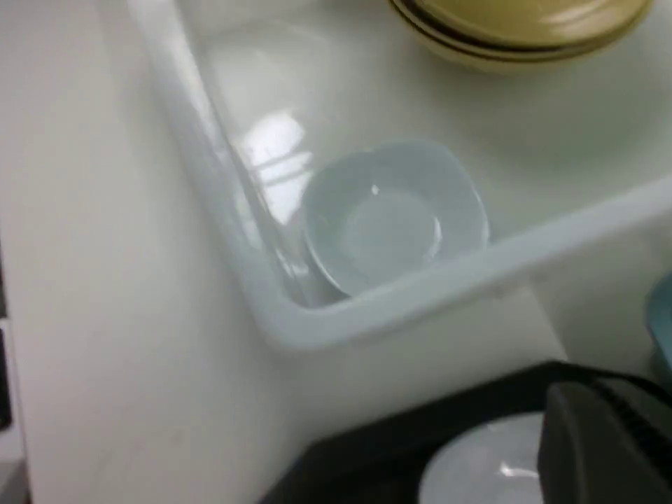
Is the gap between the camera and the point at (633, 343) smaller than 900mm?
yes
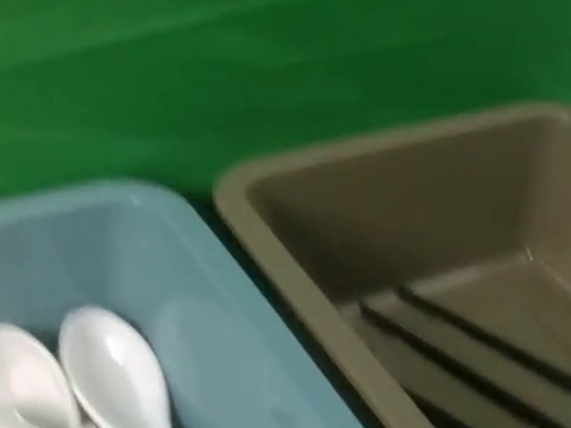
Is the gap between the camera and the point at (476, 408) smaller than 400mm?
no
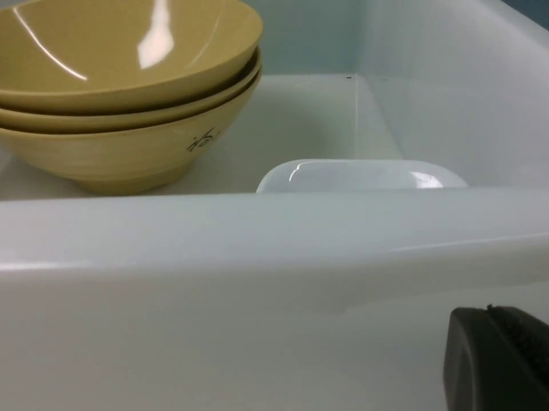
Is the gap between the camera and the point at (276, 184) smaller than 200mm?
no
